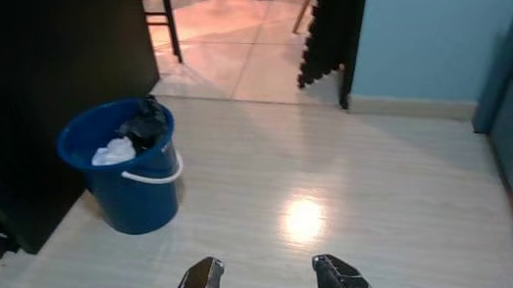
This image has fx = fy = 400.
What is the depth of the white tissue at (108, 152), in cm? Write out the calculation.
Real size ≈ 11.5 cm
Opposite edges: (92, 157), (132, 146)
Apparent size = √((132 - 92)² + (157 - 146)²) = 41 px
Distance = focal length × real size / apparent size = 400 × 11.5 / 41 = 112.2 cm
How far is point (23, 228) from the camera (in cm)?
103.6
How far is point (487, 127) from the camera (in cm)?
127.9
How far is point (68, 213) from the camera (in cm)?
118.6
